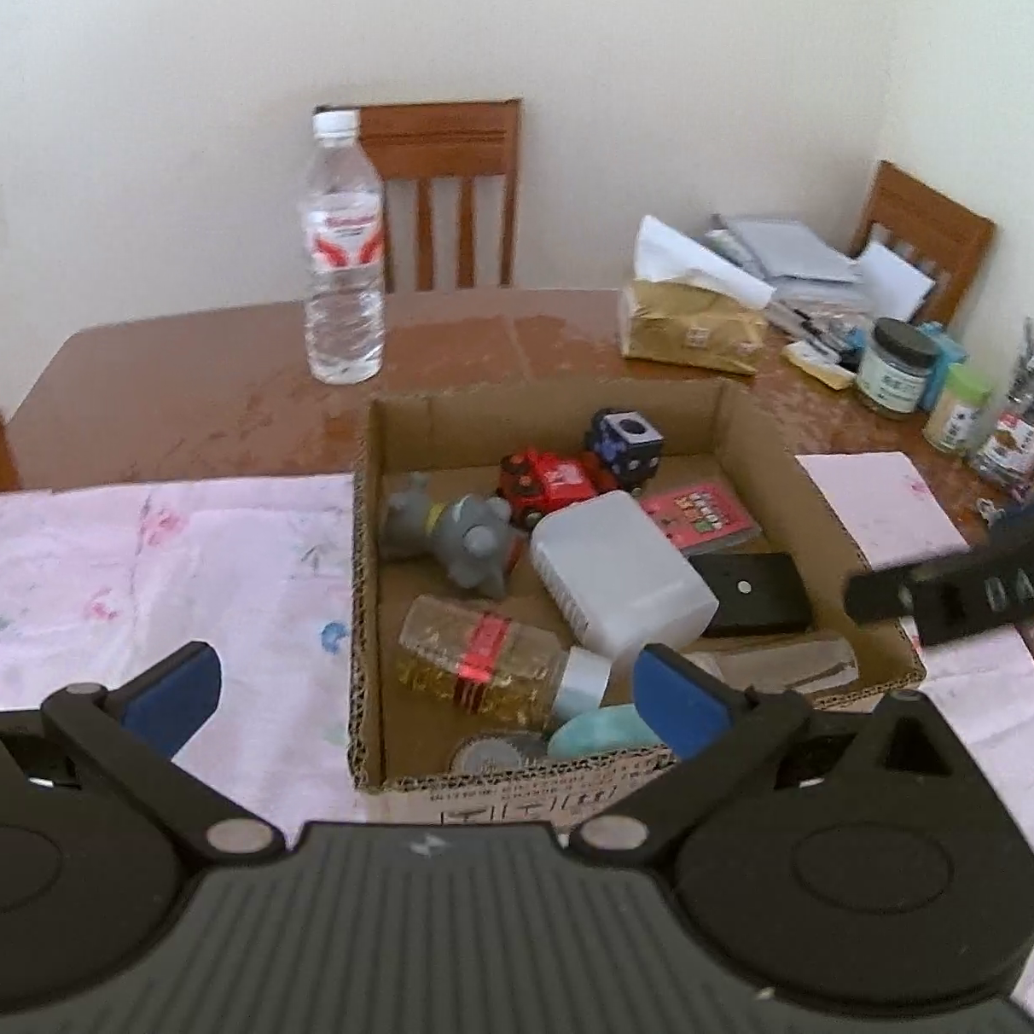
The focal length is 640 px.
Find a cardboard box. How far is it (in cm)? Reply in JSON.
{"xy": [721, 435], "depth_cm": 41.3}
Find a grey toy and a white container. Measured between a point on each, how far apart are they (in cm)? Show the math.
Grey toy: at (469, 535), depth: about 32.0 cm
White container: at (626, 589), depth: about 28.2 cm
Gap across the image: about 7.5 cm
Depth gap = 32.0 - 28.2 = 3.8 cm
Distance = sqrt(gap across the image^2 + depth gap^2) = sqrt(7.5^2 + 3.8^2) = 8.4 cm
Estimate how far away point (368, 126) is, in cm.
103.3
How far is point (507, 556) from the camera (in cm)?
32.9
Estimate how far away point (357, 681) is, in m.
0.23
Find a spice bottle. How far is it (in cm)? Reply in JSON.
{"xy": [502, 670], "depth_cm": 25.7}
